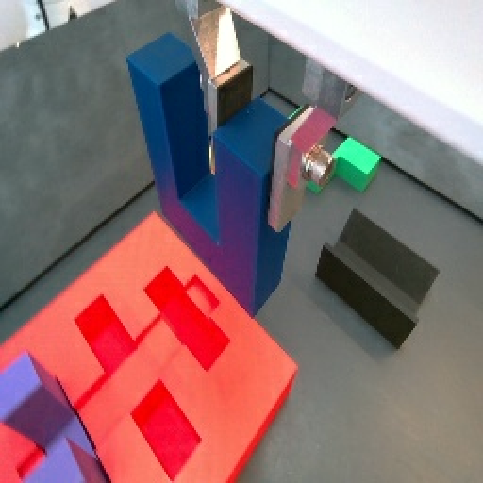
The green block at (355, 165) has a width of 2.7 in.
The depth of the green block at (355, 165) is 18.3 in.
